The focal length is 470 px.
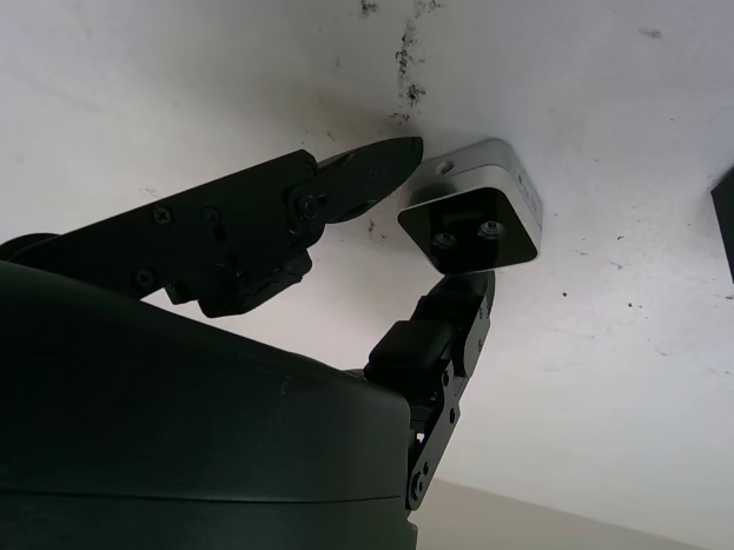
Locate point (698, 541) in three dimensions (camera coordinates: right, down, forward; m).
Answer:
(0.352, 0.284, 0.481)

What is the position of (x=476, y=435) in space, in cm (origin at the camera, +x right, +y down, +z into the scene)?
(9.4, 13.7, 39.3)

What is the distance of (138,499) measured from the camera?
5.3 cm

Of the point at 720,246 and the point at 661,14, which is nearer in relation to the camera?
the point at 661,14

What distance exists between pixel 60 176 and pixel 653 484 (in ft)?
1.567

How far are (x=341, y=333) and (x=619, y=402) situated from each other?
0.178 meters

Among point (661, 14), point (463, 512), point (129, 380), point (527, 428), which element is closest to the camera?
point (129, 380)

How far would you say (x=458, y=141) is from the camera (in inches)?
6.25

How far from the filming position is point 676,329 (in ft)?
0.688

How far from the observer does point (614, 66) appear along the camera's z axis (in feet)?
0.411

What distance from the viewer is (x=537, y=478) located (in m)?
0.448

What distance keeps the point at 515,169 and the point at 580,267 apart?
0.067m

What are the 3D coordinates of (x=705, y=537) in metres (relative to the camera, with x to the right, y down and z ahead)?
(0.347, 0.270, 0.464)

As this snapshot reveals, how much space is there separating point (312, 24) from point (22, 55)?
124 mm

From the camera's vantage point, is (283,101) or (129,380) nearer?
(129,380)

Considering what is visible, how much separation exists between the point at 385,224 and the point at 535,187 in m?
0.068

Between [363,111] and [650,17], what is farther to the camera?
[363,111]

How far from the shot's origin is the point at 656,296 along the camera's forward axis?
0.195 metres

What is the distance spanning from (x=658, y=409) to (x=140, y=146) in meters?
0.317

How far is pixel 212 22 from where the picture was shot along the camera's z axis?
148 mm

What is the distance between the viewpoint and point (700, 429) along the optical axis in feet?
0.925

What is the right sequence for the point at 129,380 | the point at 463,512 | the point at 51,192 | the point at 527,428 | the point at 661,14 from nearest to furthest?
1. the point at 129,380
2. the point at 661,14
3. the point at 51,192
4. the point at 527,428
5. the point at 463,512

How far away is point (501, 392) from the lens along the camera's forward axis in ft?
1.029
